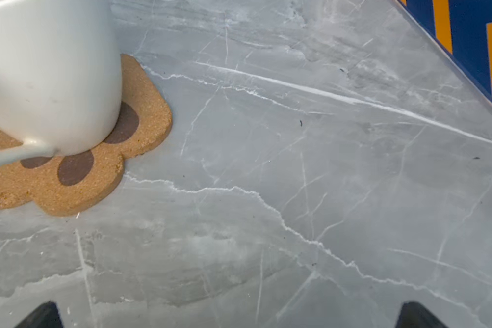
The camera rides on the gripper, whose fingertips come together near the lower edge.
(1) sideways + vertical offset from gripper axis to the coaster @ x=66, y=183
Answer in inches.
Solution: Left: 3.9 inches / down: 0.8 inches.
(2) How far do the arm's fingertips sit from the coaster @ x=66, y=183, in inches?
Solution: 5.4 inches.
